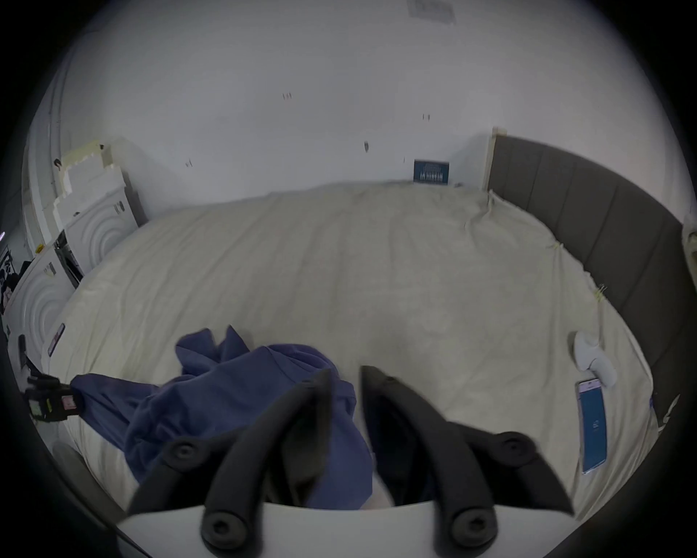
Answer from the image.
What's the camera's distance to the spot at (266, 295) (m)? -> 0.337 m
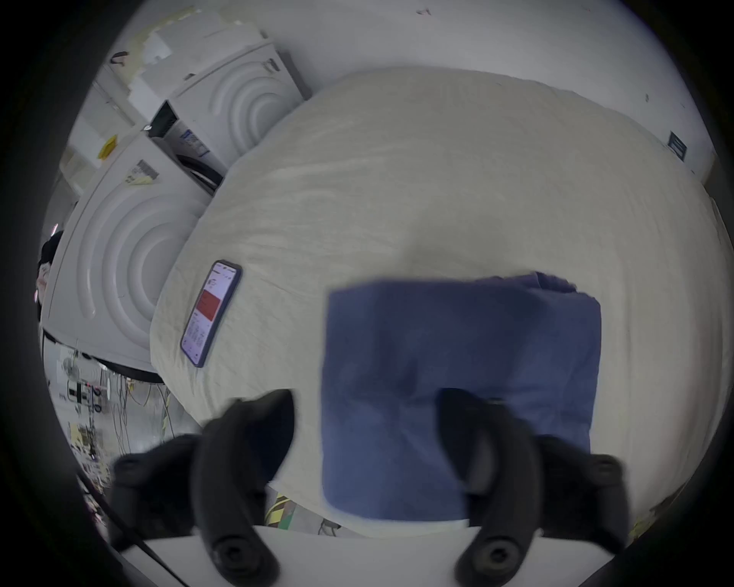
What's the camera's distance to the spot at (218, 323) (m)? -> 0.278 m
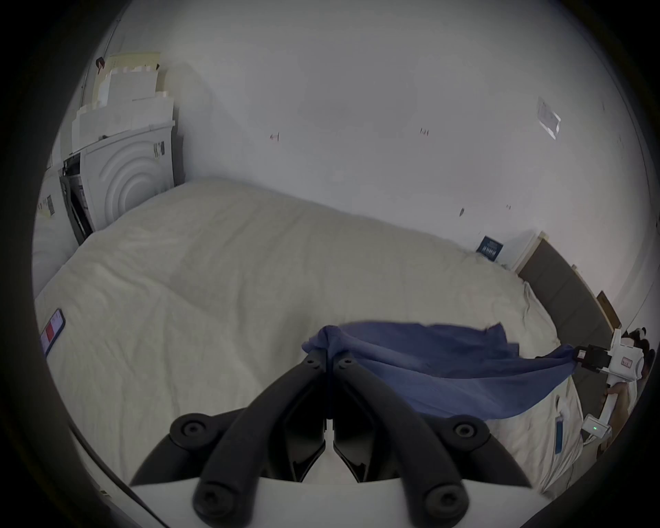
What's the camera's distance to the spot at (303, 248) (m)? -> 0.567 m
